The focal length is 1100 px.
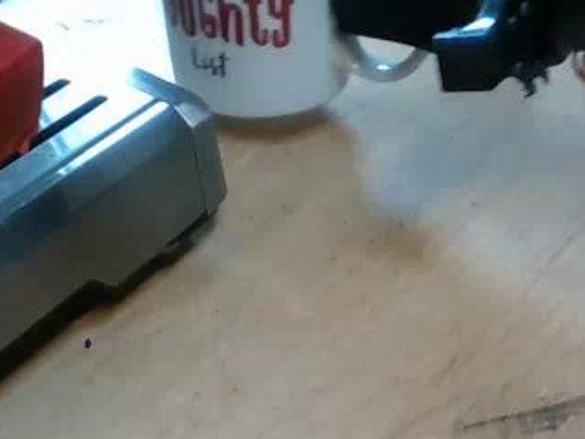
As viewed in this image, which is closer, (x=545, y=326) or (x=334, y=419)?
(x=334, y=419)

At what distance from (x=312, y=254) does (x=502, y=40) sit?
0.119 m

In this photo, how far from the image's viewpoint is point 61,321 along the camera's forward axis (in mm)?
389

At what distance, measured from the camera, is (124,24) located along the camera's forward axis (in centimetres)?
56.6

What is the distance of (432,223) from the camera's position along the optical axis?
0.463 metres

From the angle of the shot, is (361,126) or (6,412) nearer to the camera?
(6,412)

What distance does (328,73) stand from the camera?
48.4 cm

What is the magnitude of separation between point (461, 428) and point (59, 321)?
5.67 inches

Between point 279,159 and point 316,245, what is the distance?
0.060 metres

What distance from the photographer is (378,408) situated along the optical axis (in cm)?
37.3

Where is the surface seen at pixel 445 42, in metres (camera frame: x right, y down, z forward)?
(0.050, -0.058, 0.366)

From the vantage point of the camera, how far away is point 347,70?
49.3 cm

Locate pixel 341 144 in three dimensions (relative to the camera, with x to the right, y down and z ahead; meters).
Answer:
(0.022, -0.034, 0.503)

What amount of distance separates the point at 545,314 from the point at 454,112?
0.148 meters

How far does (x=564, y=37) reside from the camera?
386mm

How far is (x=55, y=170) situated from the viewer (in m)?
0.361

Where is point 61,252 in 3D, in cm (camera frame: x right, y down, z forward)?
(-7.2, 1.1, 35.3)

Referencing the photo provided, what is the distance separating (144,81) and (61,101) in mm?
34

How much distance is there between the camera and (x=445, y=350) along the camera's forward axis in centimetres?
40.1

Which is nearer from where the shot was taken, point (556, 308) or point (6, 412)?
point (6, 412)

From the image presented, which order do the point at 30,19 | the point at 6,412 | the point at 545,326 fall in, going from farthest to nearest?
the point at 30,19
the point at 545,326
the point at 6,412

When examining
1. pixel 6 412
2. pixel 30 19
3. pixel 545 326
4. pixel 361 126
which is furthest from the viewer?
pixel 30 19

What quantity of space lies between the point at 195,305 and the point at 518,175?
0.577ft
